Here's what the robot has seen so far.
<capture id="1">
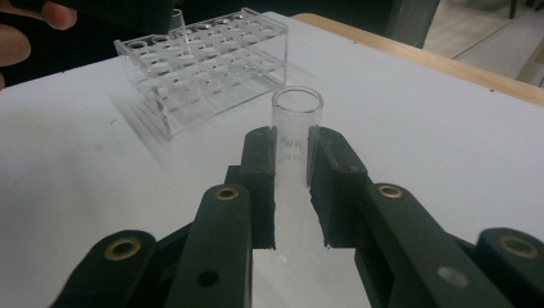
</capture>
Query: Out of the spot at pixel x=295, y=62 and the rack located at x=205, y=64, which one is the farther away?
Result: the spot at pixel x=295, y=62
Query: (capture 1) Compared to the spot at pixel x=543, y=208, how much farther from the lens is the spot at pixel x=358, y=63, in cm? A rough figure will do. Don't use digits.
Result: seventeen centimetres
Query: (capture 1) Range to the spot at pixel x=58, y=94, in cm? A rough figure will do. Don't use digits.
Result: thirty-three centimetres
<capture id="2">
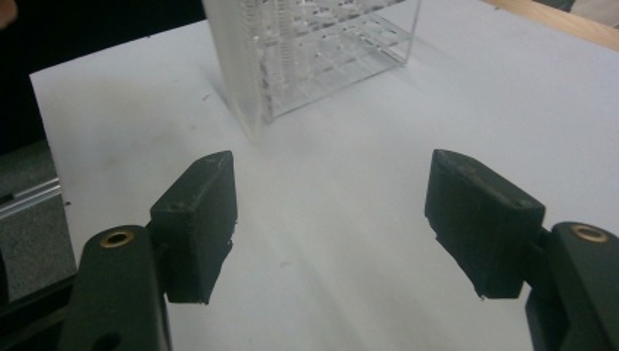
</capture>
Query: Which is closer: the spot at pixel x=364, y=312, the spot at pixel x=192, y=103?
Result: the spot at pixel x=364, y=312
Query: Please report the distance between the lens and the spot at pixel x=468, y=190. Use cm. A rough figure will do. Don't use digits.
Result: eight centimetres
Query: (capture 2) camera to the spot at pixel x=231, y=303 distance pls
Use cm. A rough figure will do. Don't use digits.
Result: eighteen centimetres
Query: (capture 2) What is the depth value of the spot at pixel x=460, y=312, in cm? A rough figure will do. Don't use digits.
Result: seventeen centimetres
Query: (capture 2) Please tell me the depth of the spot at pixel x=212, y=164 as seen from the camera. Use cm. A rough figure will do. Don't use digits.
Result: nine centimetres
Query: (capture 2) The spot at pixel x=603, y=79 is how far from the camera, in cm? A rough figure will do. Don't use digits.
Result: twenty-nine centimetres
